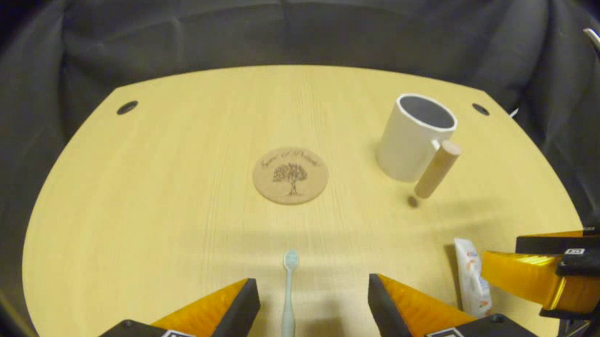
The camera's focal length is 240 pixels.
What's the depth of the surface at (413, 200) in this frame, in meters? 0.264 meters
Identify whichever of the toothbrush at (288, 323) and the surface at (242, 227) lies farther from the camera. the surface at (242, 227)
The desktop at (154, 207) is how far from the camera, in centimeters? 24.4 centimeters
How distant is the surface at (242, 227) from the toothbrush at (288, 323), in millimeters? 120 millimeters
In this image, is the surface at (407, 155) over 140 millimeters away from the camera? yes
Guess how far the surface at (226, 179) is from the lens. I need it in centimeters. 27.6 centimeters
